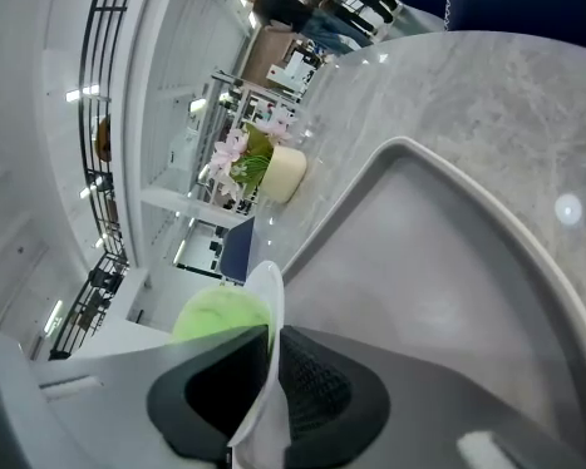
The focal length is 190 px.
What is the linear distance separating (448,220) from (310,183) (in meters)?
0.274

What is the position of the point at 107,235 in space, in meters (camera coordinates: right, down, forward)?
(-4.421, 0.008, 3.337)

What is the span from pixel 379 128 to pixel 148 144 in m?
3.412

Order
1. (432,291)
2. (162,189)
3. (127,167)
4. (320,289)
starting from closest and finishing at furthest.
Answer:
(432,291), (320,289), (127,167), (162,189)

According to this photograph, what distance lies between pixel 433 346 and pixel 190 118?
15.191 ft

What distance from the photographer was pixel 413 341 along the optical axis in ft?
0.311

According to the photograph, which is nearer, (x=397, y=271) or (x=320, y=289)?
(x=397, y=271)

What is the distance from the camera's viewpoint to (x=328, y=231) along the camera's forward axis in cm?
20.4

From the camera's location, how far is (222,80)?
5.882ft

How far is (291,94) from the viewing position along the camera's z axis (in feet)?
14.072

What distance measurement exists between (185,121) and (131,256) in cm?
327.0

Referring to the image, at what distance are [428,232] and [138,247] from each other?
4.816m

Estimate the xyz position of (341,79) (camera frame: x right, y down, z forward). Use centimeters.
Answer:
(11.7, -35.0, 35.7)

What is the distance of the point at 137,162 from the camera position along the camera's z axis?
87.75 inches

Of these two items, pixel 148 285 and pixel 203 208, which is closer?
pixel 203 208

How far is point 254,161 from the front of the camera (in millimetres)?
370

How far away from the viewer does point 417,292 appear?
104mm

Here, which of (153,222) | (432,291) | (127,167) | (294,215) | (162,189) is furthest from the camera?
(153,222)

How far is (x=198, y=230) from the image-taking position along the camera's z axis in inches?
210.32

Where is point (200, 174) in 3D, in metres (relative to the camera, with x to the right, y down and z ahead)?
(-1.578, -1.033, 2.944)

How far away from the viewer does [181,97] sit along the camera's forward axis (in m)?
2.684

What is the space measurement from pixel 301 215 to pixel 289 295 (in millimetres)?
151

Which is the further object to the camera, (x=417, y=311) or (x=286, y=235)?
(x=286, y=235)
